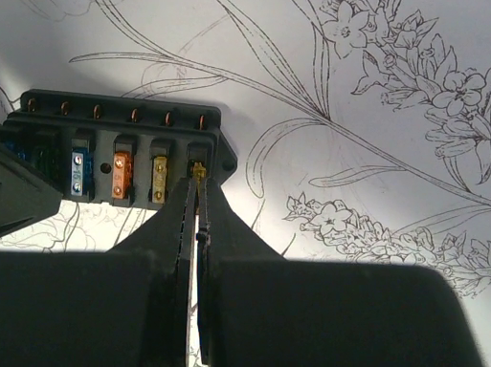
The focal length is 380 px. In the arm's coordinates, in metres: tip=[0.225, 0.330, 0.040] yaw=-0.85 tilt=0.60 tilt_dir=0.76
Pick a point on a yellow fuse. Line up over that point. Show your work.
Yellow fuse: pixel (158, 178)
Spot straight below the gripper: (189, 173)
Offset right in the image ≈ -0.013 m
Offset up in the image ≈ -0.002 m
Image right, in the arm's axes = (cos(yaw), sin(yaw)) = (cos(-0.85), sin(-0.85)) = (0.660, -0.751)
Image up, in the arm's axes = (-sin(yaw), cos(yaw)) = (0.751, 0.660)
Move = offset right × image right + offset up × image up = -0.013 × (0.660, -0.751) + (-0.002) × (0.751, 0.660) = (-0.010, 0.008) m
Goal = tip + move = (0.225, 0.330) + (-0.010, 0.008) = (0.215, 0.338) m
Length of the move = √((-0.010)² + 0.008²) = 0.013 m
Lined up before moving (within 0.02 m)? 0.013 < 0.02, so yes
